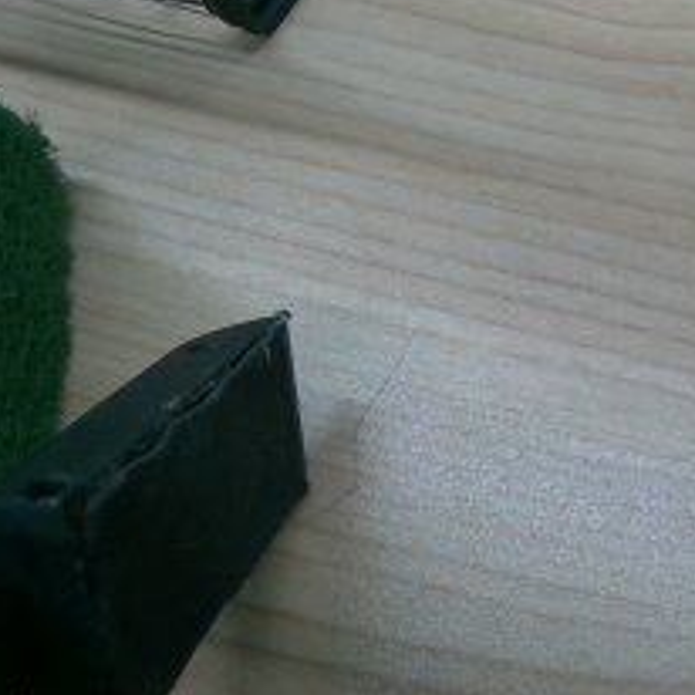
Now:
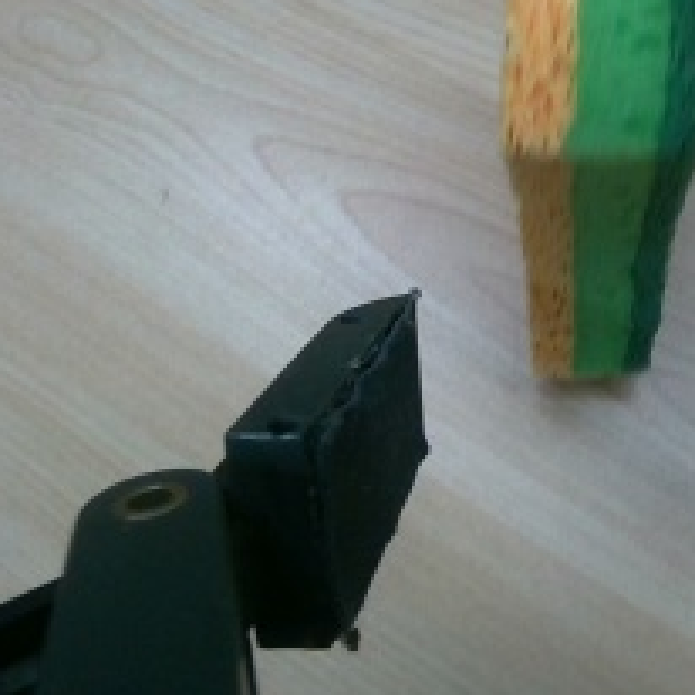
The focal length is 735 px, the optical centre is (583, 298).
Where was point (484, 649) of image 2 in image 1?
out of view
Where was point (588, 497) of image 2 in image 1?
out of view
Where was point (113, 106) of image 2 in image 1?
out of view
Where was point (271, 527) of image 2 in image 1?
on the gripper
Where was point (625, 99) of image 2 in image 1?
out of view
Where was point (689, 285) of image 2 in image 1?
hidden
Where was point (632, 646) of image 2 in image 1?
out of view
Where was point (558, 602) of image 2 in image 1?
out of view
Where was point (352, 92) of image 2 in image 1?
out of view
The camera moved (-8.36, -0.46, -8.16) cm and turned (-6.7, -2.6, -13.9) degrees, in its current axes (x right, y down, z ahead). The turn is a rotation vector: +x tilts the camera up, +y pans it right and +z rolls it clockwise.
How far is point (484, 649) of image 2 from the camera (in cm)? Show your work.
In image 1: out of view, so can't triangulate
Estimated depth ≈ 15.4 cm
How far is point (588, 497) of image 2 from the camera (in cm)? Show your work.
In image 1: out of view, so can't triangulate
Estimated depth ≈ 16.5 cm
